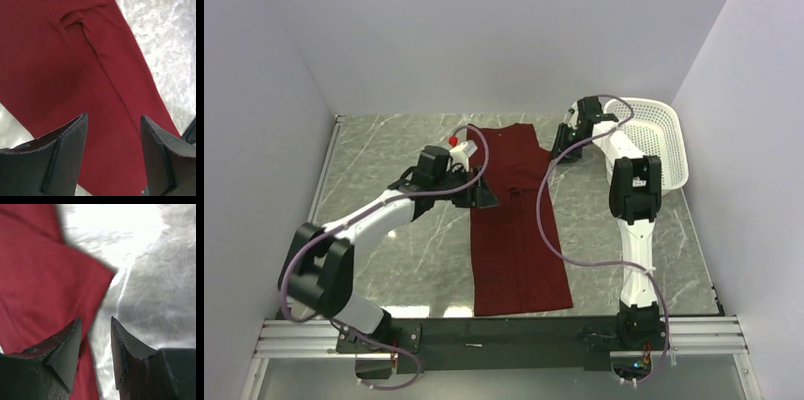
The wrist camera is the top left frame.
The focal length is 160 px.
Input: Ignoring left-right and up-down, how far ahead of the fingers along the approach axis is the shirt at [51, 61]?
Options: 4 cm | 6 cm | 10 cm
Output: 10 cm
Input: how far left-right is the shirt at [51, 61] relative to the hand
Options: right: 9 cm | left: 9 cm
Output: left: 9 cm
